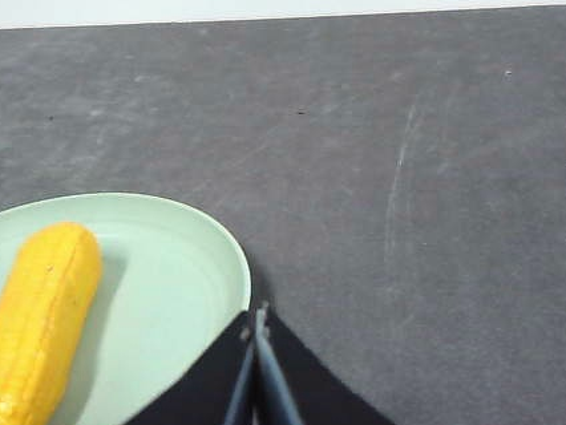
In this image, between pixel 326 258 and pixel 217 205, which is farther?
pixel 217 205

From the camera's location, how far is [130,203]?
14.30 inches

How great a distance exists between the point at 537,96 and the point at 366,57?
6.87 inches

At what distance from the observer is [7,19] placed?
78.4 centimetres

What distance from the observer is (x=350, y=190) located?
406 millimetres

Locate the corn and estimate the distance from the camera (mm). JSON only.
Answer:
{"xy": [39, 324], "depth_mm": 256}

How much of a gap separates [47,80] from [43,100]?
0.06 meters

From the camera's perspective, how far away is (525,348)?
283mm

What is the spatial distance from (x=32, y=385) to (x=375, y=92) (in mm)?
398

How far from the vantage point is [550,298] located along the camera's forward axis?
310 millimetres

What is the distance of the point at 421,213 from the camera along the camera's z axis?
1.241 ft

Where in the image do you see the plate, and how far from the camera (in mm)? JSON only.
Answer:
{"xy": [168, 278], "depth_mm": 330}

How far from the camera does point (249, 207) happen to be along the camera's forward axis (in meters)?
0.39

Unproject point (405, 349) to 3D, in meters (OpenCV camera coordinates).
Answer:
(0.058, 0.065, 0.286)

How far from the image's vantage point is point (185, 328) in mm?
297

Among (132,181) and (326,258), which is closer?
(326,258)

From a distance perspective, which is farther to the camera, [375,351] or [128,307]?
[128,307]

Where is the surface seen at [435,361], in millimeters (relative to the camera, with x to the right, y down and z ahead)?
(70, 69, 279)

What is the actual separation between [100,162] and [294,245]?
189 millimetres
